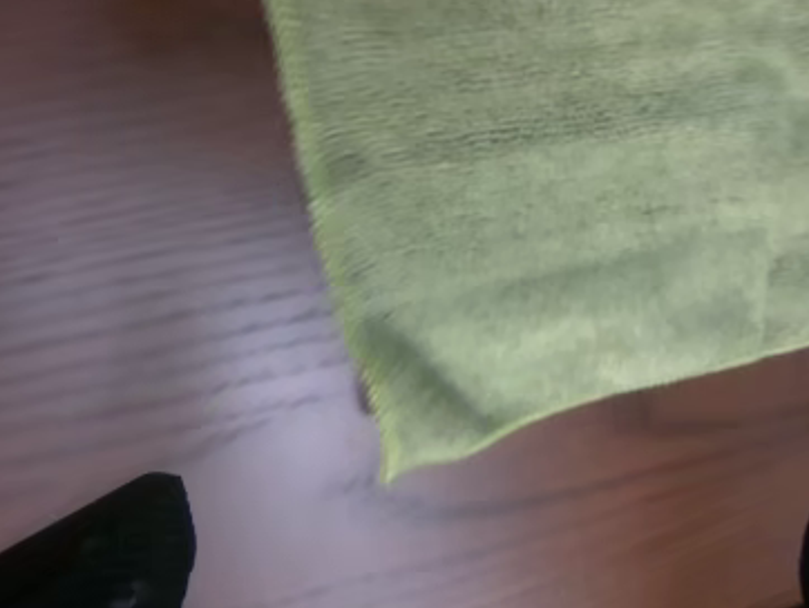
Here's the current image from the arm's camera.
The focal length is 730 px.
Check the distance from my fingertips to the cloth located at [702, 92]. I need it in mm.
Roughly 159 millimetres
